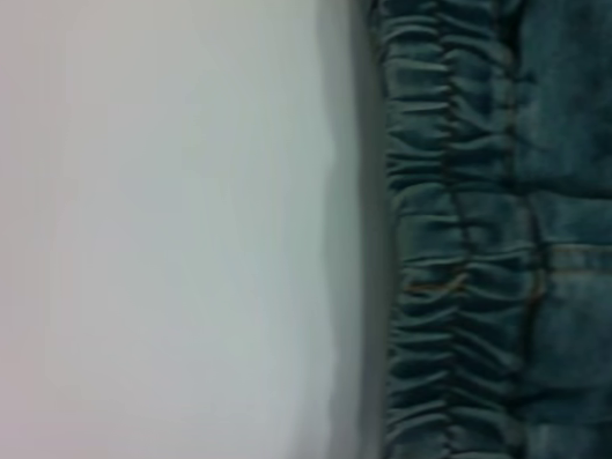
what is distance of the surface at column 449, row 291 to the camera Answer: 20.9 centimetres
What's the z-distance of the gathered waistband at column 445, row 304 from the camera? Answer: 20.8 centimetres
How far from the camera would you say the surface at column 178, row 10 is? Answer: 18.9 centimetres
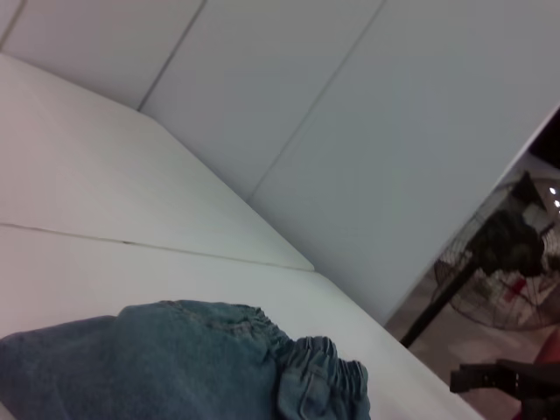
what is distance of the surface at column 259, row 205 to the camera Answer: 111.7 centimetres
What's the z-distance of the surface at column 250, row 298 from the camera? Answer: 65.8 centimetres
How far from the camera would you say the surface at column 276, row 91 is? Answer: 112.7 centimetres
